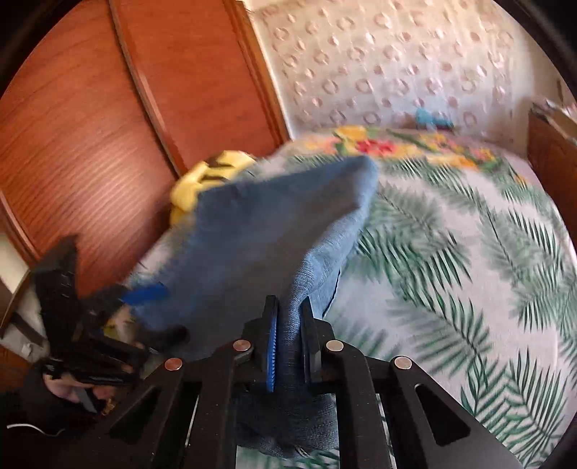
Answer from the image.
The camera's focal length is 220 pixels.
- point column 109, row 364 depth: 14.2 centimeters.
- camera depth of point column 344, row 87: 154.7 centimeters.
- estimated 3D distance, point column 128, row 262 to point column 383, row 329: 88.4 centimeters.
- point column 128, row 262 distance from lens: 72.3 centimeters.
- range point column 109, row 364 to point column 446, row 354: 32.6 centimeters.
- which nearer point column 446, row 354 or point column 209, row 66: Point column 446, row 354.
